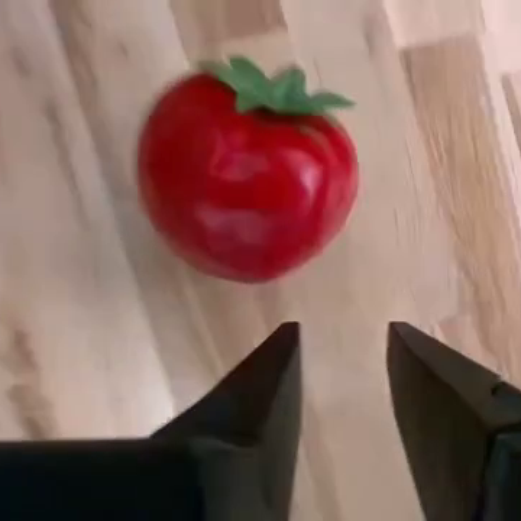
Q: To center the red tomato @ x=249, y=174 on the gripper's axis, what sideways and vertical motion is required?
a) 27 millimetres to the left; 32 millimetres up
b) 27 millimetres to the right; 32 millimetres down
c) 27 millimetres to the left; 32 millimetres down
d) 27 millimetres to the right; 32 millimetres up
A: a
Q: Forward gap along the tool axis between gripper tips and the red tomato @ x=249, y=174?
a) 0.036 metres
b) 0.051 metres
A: a
